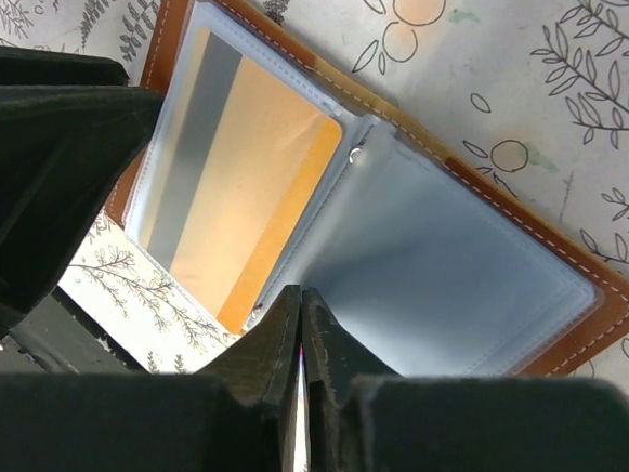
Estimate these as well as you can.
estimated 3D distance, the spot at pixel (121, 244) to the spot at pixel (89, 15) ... 9 centimeters.
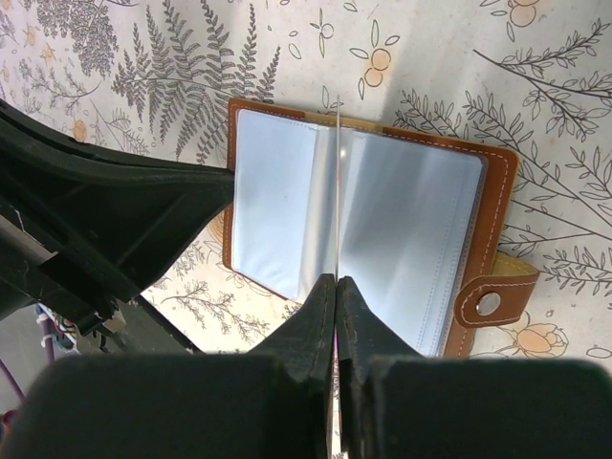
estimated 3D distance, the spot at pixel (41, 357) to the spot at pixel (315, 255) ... 46 centimeters.
